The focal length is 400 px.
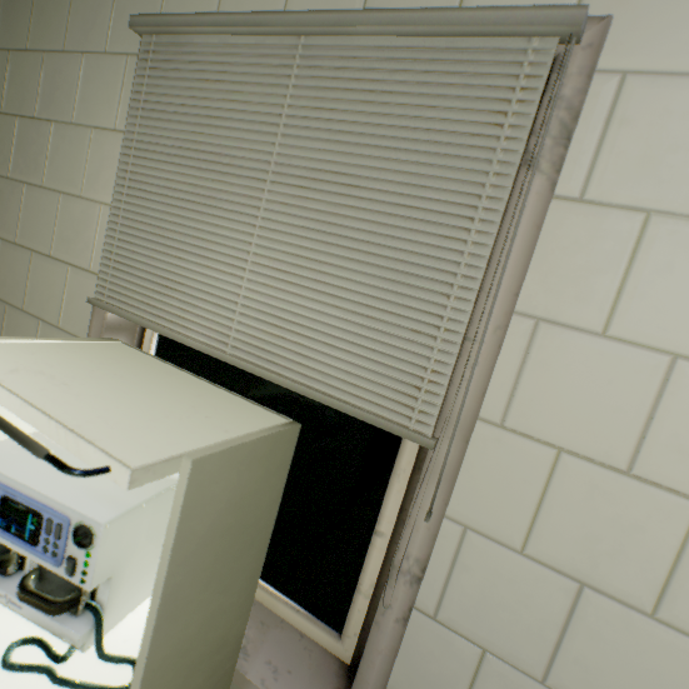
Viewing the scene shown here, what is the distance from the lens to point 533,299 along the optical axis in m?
0.84

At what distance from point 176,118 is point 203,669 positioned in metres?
1.42

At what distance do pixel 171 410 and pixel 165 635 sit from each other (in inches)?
14.0

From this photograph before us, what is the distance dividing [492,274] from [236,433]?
614 mm

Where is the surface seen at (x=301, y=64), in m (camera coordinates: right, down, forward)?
(-0.11, -0.72, 1.06)

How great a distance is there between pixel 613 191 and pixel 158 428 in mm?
946

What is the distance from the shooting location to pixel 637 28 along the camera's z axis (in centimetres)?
76

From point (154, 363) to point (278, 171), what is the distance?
0.59 meters

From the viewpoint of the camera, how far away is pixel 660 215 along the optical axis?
741mm

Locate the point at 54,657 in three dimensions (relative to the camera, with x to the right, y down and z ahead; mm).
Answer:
(-466, 505, 658)

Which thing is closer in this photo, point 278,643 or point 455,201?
point 455,201

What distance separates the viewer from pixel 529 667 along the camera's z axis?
33.1 inches

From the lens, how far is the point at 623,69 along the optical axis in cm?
77

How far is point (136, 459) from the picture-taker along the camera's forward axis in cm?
54

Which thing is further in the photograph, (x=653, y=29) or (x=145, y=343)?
(x=145, y=343)

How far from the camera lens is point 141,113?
4.36ft

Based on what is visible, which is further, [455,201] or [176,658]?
[455,201]

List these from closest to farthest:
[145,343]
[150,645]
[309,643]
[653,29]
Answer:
[150,645] < [653,29] < [309,643] < [145,343]

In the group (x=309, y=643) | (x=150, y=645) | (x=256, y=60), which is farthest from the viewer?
(x=309, y=643)

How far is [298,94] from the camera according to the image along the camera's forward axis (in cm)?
106

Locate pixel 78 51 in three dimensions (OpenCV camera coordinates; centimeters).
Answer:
(-97, -107, 154)

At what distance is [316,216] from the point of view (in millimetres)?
1037

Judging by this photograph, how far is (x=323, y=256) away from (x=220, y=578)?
734 millimetres
